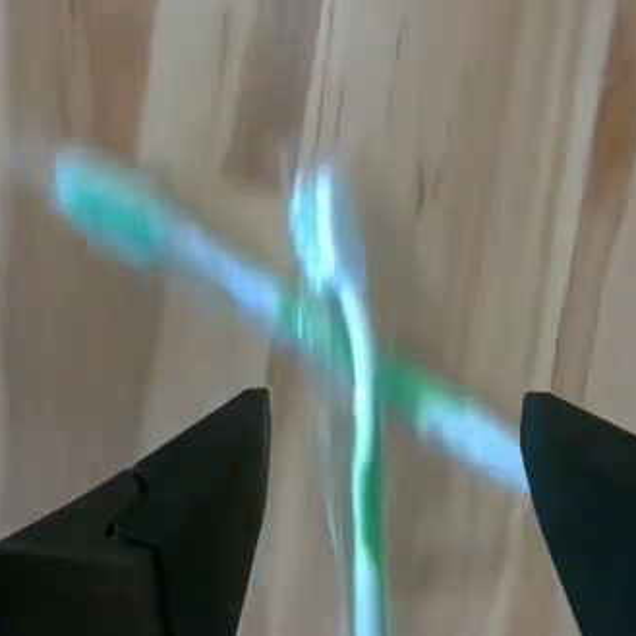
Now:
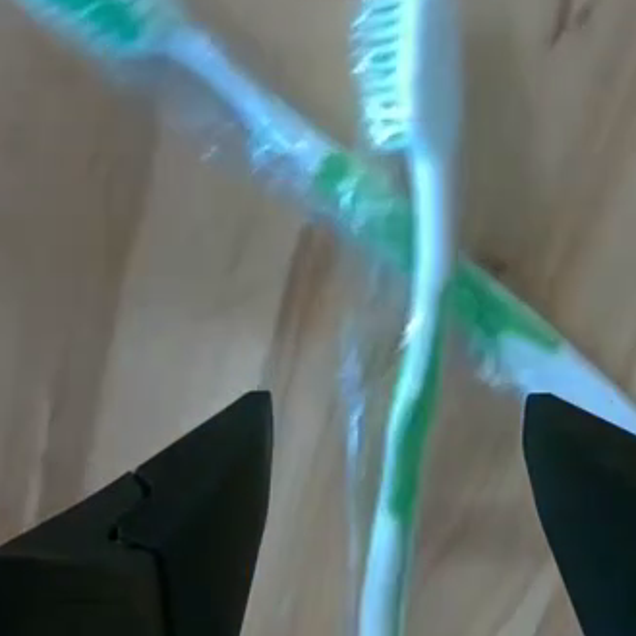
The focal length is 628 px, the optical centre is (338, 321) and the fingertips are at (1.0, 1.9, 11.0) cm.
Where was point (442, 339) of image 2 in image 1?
[380, 413]
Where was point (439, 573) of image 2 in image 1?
[415, 609]
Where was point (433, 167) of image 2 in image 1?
[356, 296]
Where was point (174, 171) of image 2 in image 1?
[180, 322]
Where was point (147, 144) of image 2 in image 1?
[160, 306]
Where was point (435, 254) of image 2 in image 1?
[367, 352]
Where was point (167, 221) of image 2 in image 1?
[177, 357]
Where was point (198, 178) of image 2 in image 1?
[194, 327]
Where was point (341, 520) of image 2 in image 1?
[329, 574]
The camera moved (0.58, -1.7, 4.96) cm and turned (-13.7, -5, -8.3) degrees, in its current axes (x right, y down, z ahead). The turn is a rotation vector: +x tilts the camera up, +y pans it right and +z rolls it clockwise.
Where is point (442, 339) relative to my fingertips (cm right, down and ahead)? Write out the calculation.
In image 1: (380, 413)
Lens distortion: small
With the camera's turn undone = (380, 413) rotated by (13.7, 5, 8.3) degrees = (432, 272)
Disparity in y = 272 - 339 = -67 px
Pixels from centre = 272 - 321 = -49 px
Depth = (focal length · move down - pixels from centre · move ahead) / disparity = (628 · (-1.7) - (-49) · 4.96) / (-67) = (-1067.6 - (-243.04)) / (-67) = -824.56 / (-67) = 12.3 cm
Right of the camera = (x - centre x) · depth / focal length = (442 - 338) · 12.3 / 628 = 2.0 cm
Down from the camera = (y - centre y) · depth / focal length = (339 - 321) · 12.3 / 628 = 0.4 cm
From the fingertips = (right, down, depth) - fingertips = (2.0, 0.4, 12.3) - (1.0, 1.9, 11.0) = (1.0, -1.5, 1.3) cm
Would the fingertips close on that exact spot? no
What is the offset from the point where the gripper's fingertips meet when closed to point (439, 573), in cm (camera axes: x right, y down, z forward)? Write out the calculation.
In image 1: (415, 609)
Lens distortion: small
With the camera's turn undone = (415, 609) rotated by (13.7, 5, 8.3) degrees = (434, 456)
Disparity in y = 456 - 573 = -117 px
Pixels from centre = 456 - 321 = 135 px
Depth = (focal length · move down - pixels from centre · move ahead) / disparity = (628 · (-1.7) - 135 · 4.96) / (-117) = (-1067.6 - 669.6) / (-117) = -1737.2 / (-117) = 14.8 cm
Right of the camera = (x - centre x) · depth / focal length = (439 - 338) · 14.8 / 628 = 2.4 cm
Down from the camera = (y - centre y) · depth / focal length = (573 - 321) · 14.8 / 628 = 5.9 cm
From the fingertips = (right, down, depth) - fingertips = (2.4, 5.9, 14.8) - (1.0, 1.9, 11.0) = (1.4, 4.0, 3.8) cm
Would the fingertips close on that exact spot? no
